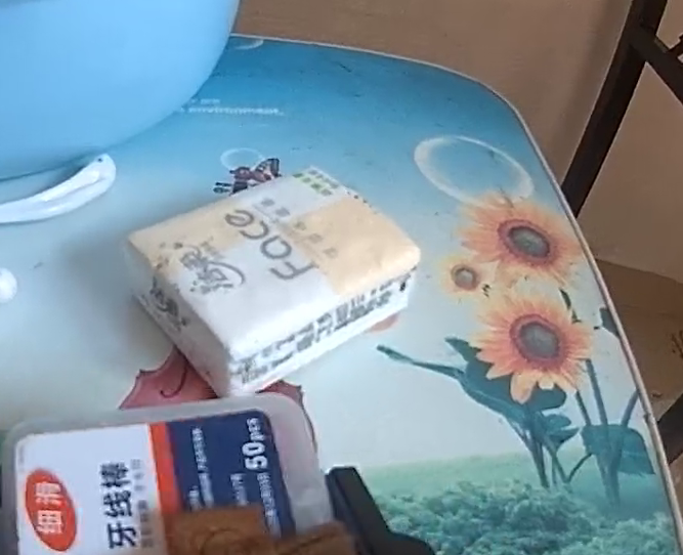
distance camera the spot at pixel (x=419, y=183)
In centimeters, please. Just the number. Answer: 22.7
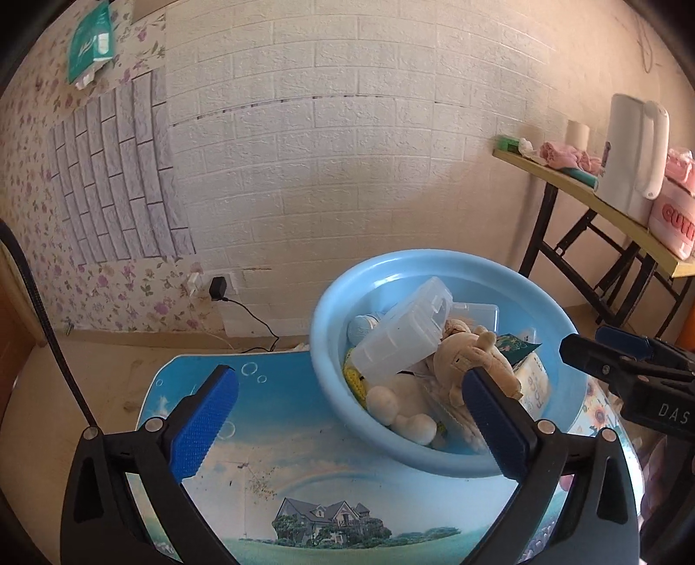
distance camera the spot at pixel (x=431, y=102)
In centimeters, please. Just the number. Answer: 52.0
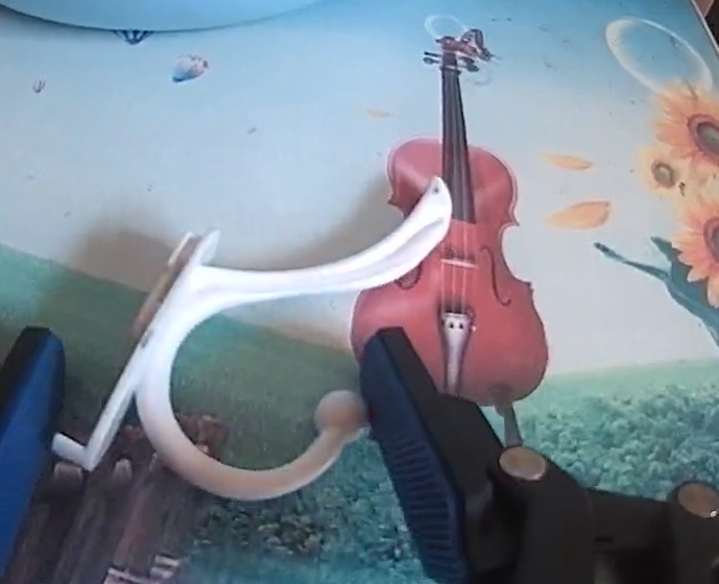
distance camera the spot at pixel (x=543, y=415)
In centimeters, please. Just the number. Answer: 13.5
